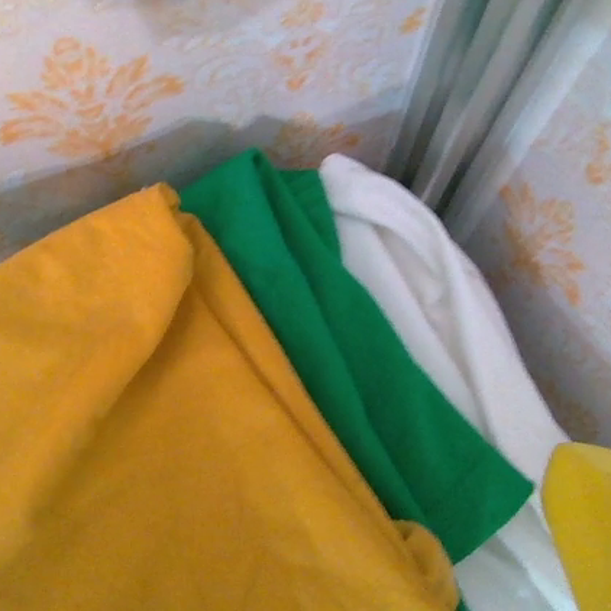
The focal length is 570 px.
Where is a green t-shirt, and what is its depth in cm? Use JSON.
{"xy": [432, 469], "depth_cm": 18.6}
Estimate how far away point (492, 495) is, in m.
0.184
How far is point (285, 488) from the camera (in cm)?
15.8
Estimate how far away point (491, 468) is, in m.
0.188
